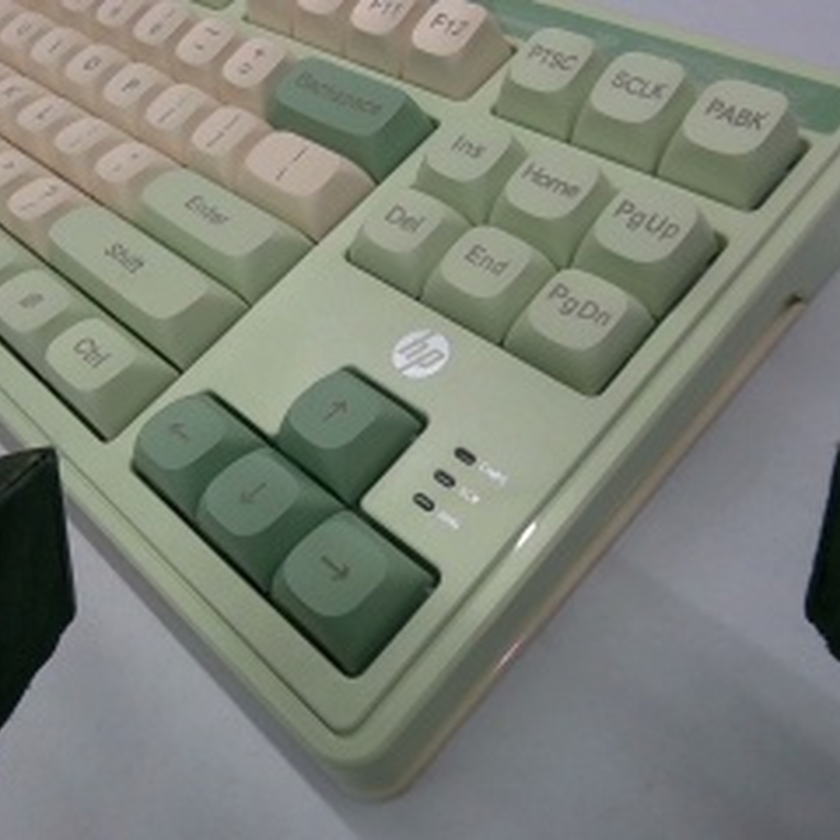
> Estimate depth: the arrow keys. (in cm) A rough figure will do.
12 cm
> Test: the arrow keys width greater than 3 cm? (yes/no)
no
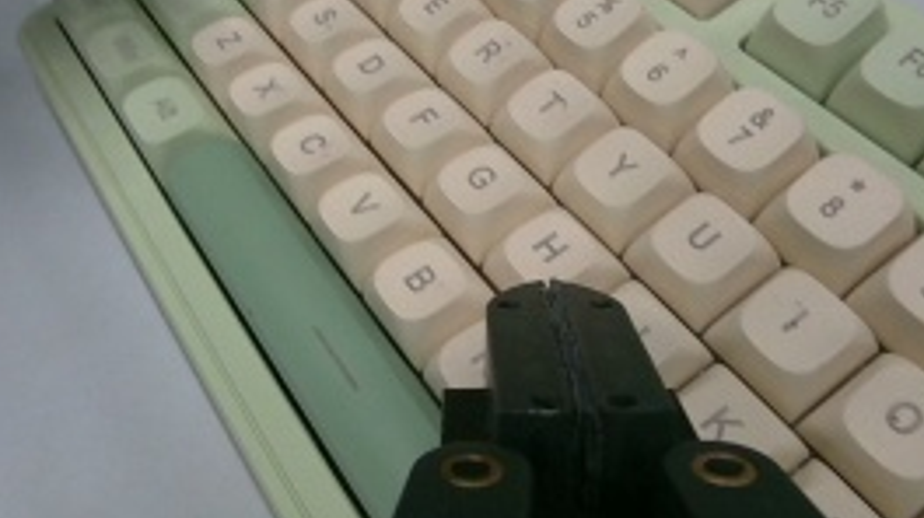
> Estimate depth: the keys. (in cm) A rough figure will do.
13 cm
